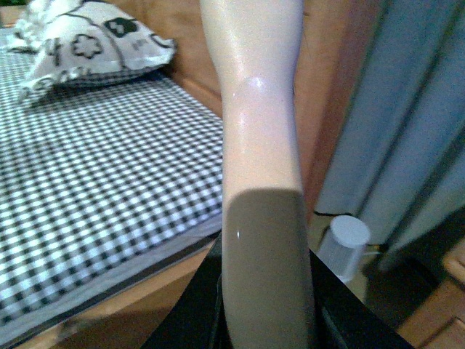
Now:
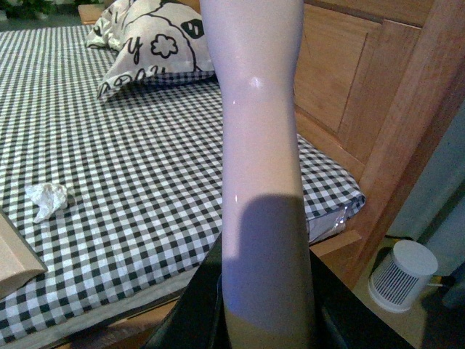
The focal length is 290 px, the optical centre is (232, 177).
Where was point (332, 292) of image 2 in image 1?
on the gripper
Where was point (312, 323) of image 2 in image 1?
on the gripper
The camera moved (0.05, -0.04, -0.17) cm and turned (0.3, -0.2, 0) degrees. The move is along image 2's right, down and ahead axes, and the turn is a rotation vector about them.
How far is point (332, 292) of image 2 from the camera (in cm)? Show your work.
Same point in image 1: it moves with the camera, so can't triangulate
Depth by eye ≈ 7.0 cm
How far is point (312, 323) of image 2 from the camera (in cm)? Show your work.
Same point in image 1: it moves with the camera, so can't triangulate
Depth by eye ≈ 7.0 cm
